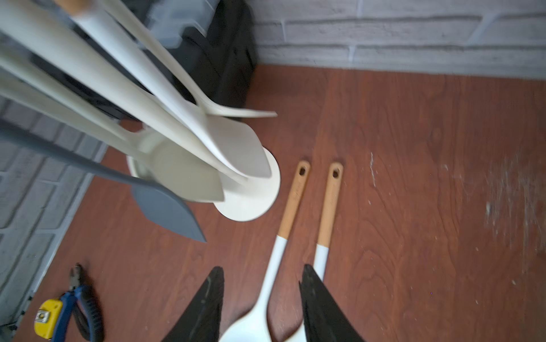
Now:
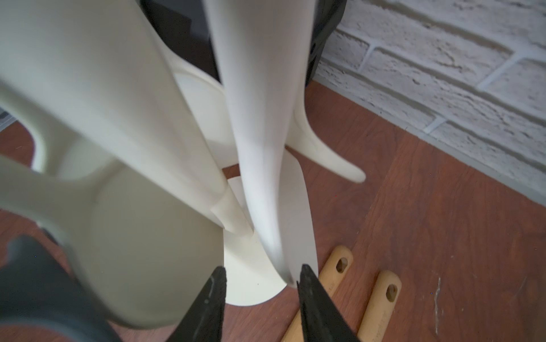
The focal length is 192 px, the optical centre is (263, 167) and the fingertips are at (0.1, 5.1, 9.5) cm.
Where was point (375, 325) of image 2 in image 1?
[330, 194]
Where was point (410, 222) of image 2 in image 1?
[346, 127]
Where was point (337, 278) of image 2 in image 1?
[302, 179]
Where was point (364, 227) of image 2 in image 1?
[316, 144]
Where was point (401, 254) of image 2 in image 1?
[344, 150]
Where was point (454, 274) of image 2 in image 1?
[381, 147]
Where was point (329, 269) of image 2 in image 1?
[295, 176]
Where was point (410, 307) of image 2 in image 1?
[355, 178]
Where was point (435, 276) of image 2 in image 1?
[368, 153]
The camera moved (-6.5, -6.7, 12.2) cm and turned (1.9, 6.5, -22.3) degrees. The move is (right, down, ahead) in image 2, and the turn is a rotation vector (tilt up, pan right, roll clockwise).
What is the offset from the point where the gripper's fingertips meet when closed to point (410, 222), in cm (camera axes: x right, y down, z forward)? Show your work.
In image 1: (346, 127)
Lens distortion: small
With the camera's turn undone = (346, 127) rotated by (-1.9, -6.5, 22.3) degrees = (329, 164)
Shift in x = 329 − 410 = -81 px
Pixels from centre = 329 − 263 = 66 px
Depth = (focal length × move right − pixels from centre × move ahead) ÷ shift = (192 × (-6.5) − 66 × 12.2) ÷ (-81) = (-1248 − 805.2) ÷ (-81) = -2053.2 ÷ (-81) = 25.3 cm
Right of the camera ≈ 19.5 cm
Down from the camera ≈ 6.8 cm
From the fingertips = (right, down, depth) − fingertips = (19.5, 6.8, 25.3) − (0.1, 5.1, 9.5) = (19.4, 1.7, 15.8) cm
Would closing now pinch that exact spot? no
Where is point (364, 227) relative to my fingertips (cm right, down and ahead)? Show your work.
In image 1: (316, 144)
Lens distortion: small
With the camera's turn undone = (316, 144) rotated by (-1.9, -6.5, 22.3) degrees = (297, 168)
Shift in x = 297 − 364 = -67 px
Pixels from centre = 297 − 263 = 34 px
Depth = (focal length × move right − pixels from centre × move ahead) ÷ shift = (192 × (-6.5) − 34 × 12.2) ÷ (-67) = (-1248 − 414.8) ÷ (-67) = -1662.8 ÷ (-67) = 24.8 cm
Right of the camera ≈ 13.2 cm
Down from the camera ≈ 7.1 cm
From the fingertips = (right, down, depth) − fingertips = (13.2, 7.1, 24.8) − (0.1, 5.1, 9.5) = (13.1, 2.0, 15.3) cm
Would closing now pinch that exact spot? no
